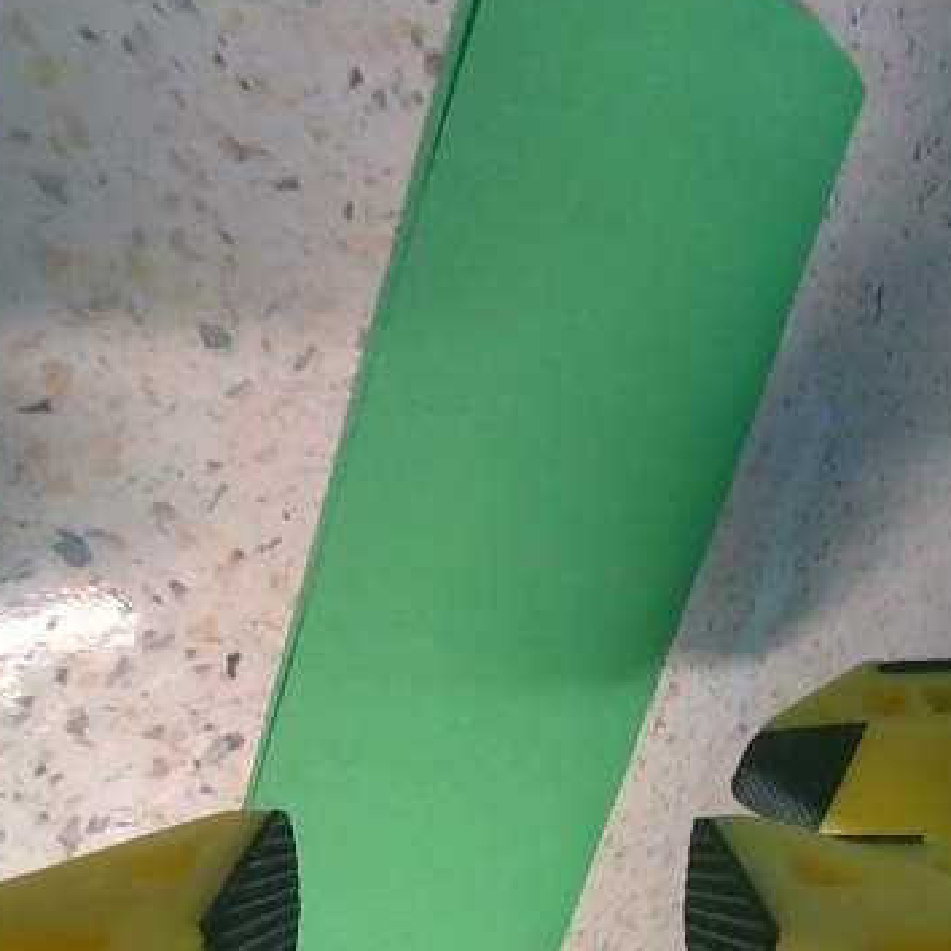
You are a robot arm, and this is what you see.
Prompt: left or right for the green paper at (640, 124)
Response: right

Prompt: Find the depth of the green paper. A rough figure will do. Say it as you would aloud.
Response: one hundred fifty-one millimetres

Prompt: Would the jaws have to travel up or down in the wrist-cam image to be aimed directly at the green paper?
Response: up

